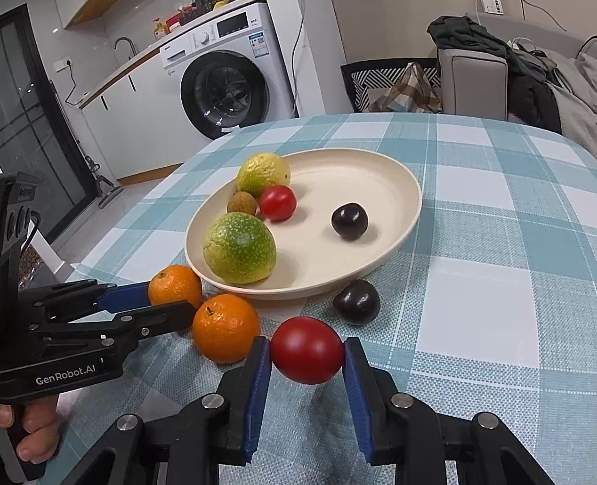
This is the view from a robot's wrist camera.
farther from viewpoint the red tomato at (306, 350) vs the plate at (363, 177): plate
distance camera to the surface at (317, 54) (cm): 105.7
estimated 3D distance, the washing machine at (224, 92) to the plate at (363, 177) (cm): 143.1
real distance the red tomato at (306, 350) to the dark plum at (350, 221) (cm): 11.7
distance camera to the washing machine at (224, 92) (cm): 139.2
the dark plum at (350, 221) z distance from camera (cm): 20.3
